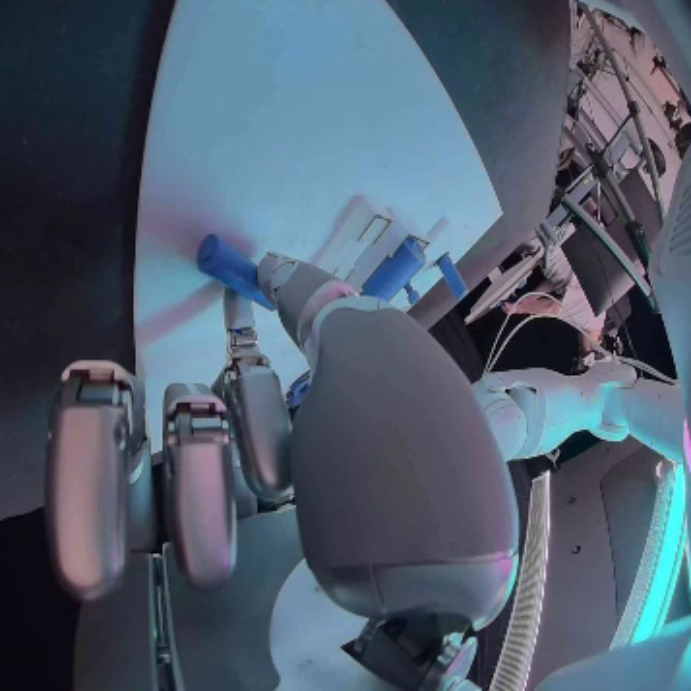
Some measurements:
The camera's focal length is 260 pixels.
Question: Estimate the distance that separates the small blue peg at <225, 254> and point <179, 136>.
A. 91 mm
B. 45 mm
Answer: B

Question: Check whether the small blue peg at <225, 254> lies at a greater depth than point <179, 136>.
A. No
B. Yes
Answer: B

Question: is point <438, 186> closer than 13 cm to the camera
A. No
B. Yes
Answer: A

